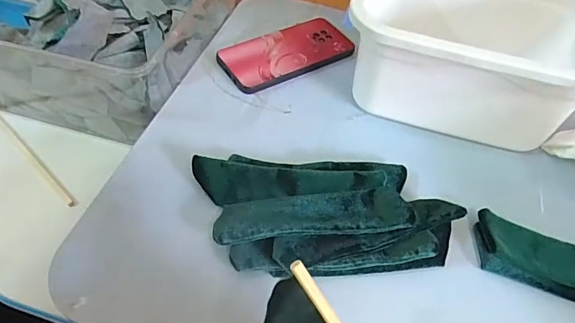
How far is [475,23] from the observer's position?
1.693 feet

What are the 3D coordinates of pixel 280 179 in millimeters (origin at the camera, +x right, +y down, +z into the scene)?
(-7, 17, 398)

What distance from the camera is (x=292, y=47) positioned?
1.714 ft

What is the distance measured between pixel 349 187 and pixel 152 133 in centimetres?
20.5

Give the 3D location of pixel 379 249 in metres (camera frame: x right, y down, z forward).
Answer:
(0.078, 0.074, 0.364)

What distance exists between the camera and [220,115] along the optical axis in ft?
1.522

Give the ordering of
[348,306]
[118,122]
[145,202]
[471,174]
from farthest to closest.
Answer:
[118,122]
[471,174]
[145,202]
[348,306]

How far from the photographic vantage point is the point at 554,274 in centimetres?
36.4

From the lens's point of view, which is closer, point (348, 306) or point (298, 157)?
point (348, 306)

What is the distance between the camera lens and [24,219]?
1.560ft

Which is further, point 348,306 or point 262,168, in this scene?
point 262,168

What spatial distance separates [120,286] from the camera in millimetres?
348

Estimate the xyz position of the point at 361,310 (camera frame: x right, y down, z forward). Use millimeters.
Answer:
(62, 123, 355)

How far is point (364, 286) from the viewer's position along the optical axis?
365 millimetres

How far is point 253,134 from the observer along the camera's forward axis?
45.7 centimetres

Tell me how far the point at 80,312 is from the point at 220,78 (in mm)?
282

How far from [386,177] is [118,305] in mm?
257

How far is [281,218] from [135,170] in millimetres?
148

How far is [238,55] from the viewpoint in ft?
1.662

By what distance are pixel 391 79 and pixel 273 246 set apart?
0.689 ft

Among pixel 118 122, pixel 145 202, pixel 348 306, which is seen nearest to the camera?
pixel 348 306

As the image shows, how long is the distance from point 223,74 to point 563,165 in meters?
0.382

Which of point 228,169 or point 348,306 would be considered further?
point 228,169
